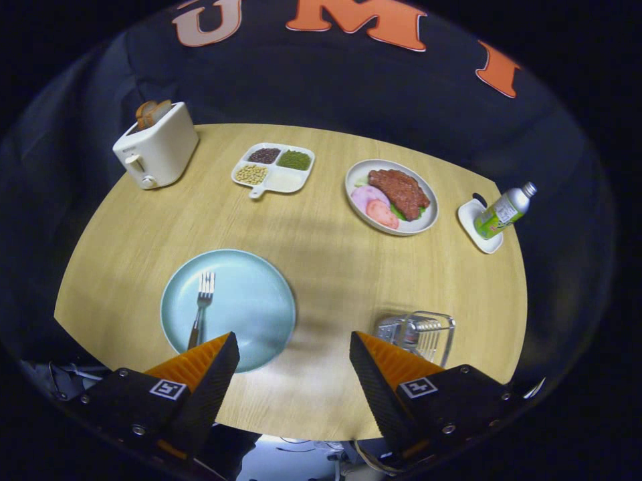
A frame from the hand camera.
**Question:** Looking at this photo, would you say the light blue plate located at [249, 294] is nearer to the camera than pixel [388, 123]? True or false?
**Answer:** true

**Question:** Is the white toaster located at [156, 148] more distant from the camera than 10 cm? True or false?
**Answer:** true

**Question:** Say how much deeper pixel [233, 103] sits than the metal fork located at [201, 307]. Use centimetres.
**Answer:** 29.1

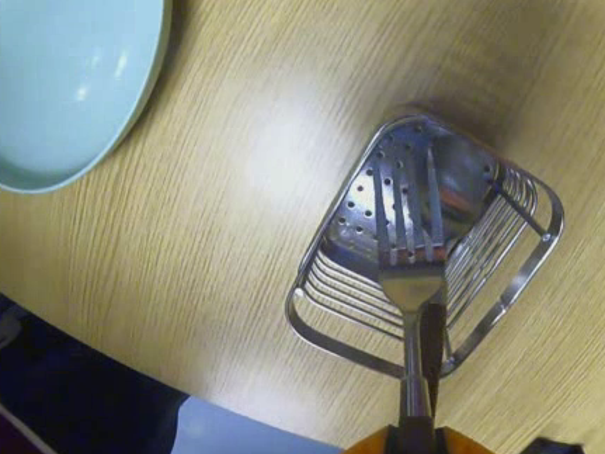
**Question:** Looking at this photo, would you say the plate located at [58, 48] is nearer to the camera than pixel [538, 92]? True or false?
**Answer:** false

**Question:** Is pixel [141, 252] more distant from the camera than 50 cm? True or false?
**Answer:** false

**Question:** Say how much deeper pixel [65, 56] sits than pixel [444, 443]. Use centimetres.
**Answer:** 13.2

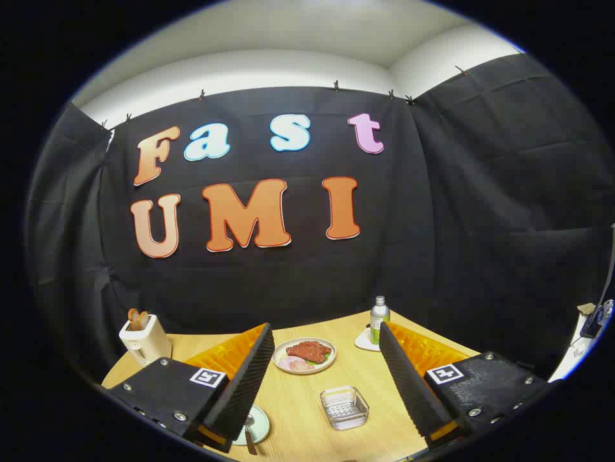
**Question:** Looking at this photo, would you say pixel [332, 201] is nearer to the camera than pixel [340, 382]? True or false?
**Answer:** false

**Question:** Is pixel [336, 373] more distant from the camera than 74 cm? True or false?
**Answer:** false

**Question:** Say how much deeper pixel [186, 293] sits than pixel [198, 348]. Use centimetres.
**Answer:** 22.9

